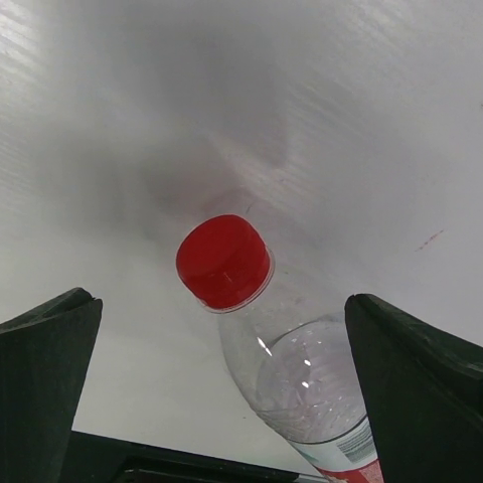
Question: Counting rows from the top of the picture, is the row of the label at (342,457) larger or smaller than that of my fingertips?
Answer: larger

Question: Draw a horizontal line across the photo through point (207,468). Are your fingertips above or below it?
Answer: above

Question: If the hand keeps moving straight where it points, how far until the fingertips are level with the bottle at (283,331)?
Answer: 3.3 cm

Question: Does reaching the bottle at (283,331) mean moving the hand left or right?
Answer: right

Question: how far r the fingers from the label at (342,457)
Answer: 11.0 cm

